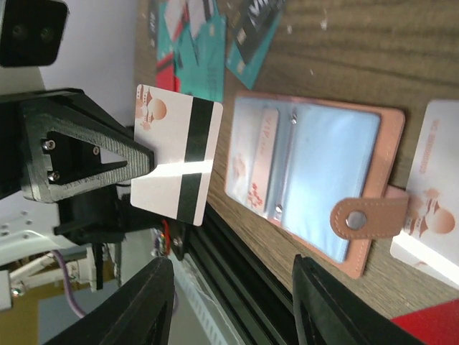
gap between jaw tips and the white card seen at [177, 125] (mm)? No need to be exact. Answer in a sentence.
The gap from the gripper tips to the white card seen at [177, 125] is around 103 mm.

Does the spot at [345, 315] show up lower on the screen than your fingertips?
Yes.

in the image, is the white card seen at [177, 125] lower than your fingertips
No.

